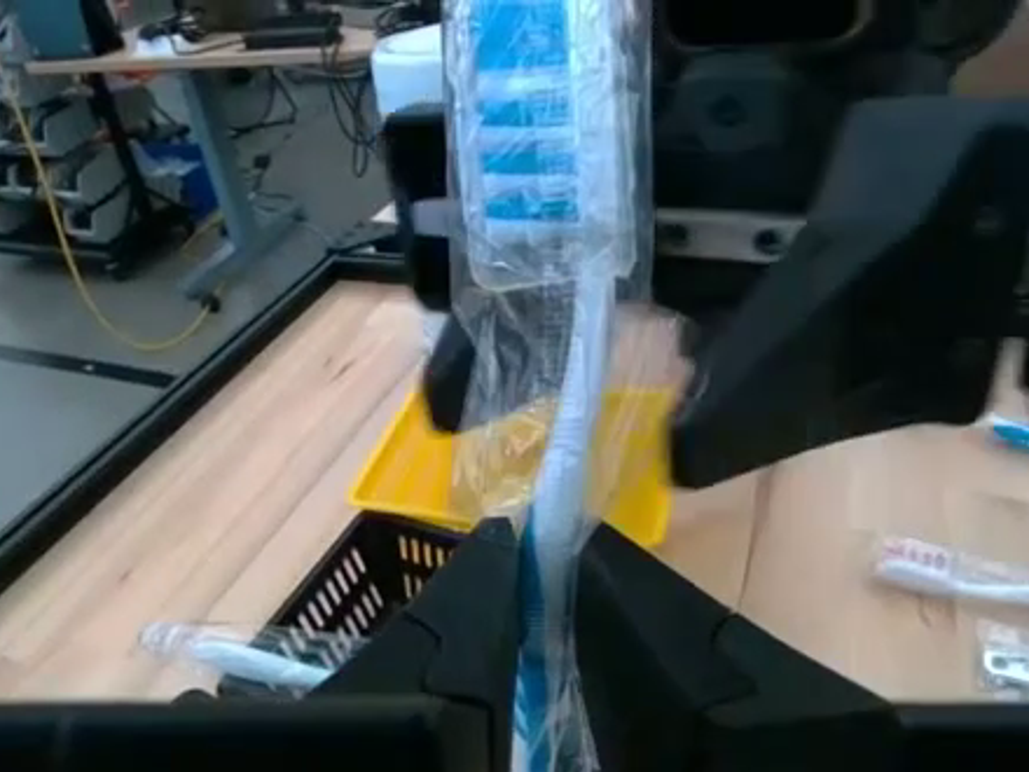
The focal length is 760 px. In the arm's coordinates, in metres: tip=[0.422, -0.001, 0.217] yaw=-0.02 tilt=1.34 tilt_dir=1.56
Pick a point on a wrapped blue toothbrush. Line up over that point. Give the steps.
Wrapped blue toothbrush: at (529, 211)
Where the gripper would land: (546, 559)
Error right in the picture ≈ 0.001 m
Error up in the picture ≈ 0.018 m
Picture right, in the arm's axes = (cos(yaw), sin(yaw)) = (cos(-0.02), sin(-0.02)) = (1.000, -0.020)
Picture up, in the arm's axes = (-sin(yaw), cos(yaw)) = (0.020, 1.000)
Move = error right · picture right + error up · picture up = 0.001 · (1.000, -0.020) + 0.018 · (0.020, 1.000) = (0.001, 0.018) m
New position = tip + move = (0.422, -0.001) + (0.001, 0.018) = (0.423, 0.017) m
Distance to move = √(0.001² + 0.018²) = 0.018 m
Already lined up (within 0.02 m)? 0.018 < 0.02, so yes
